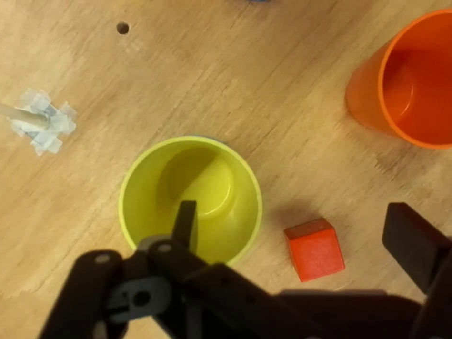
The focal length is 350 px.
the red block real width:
0.037 meters
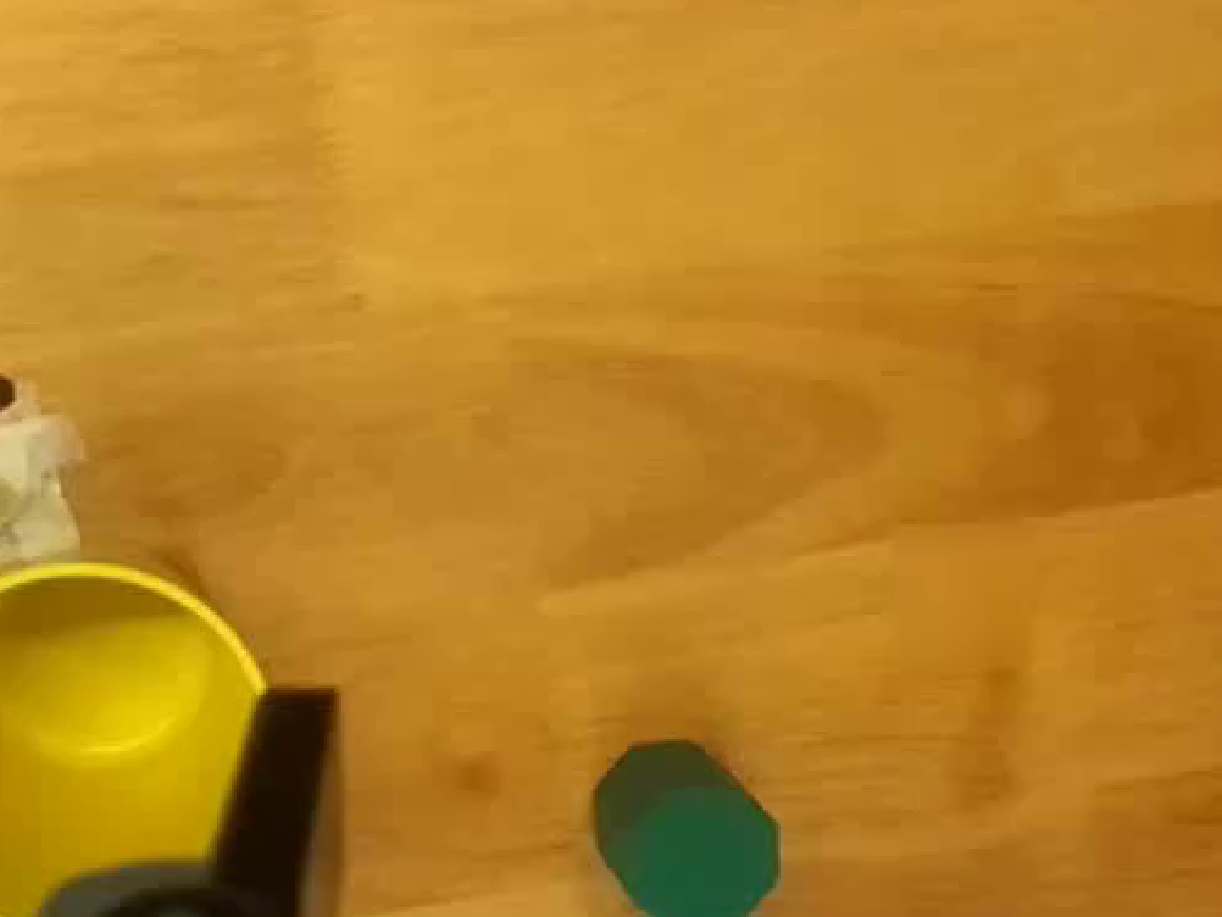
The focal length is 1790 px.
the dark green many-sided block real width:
0.052 meters
